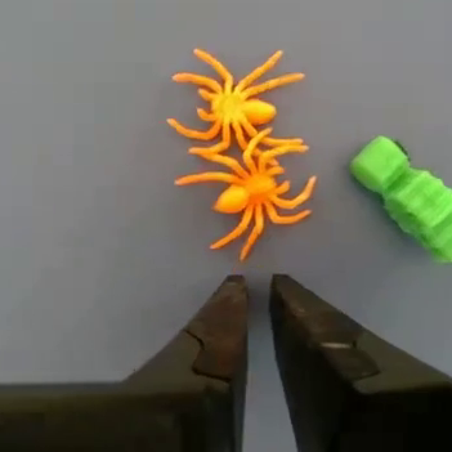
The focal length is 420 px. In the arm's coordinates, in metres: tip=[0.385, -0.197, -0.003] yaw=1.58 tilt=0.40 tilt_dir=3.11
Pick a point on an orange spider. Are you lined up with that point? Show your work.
Orange spider: pixel (253, 192)
Going straight down, the gripper lands at: (255, 298)
Error right in the image ≈ -0.001 m
Error up in the image ≈ 0.028 m
Image right, in the arm's axes = (cos(yaw), sin(yaw)) = (cos(1.58), sin(1.58)) = (-0.009, 1.000)
Image up, in the arm's axes = (-sin(yaw), cos(yaw)) = (-1.000, -0.009)
Move = error right * image right + error up * image up = -0.001 * (-0.009, 1.000) + 0.028 * (-1.000, -0.009) = (-0.028, -0.001) m
Goal = tip + move = (0.385, -0.197) + (-0.028, -0.001) = (0.357, -0.198) m
Length of the move = sqrt((-0.028)^2 + (-0.001)^2) = 0.028 m
Lined up (within 0.02 m)? 0.028 >= 0.02, so no
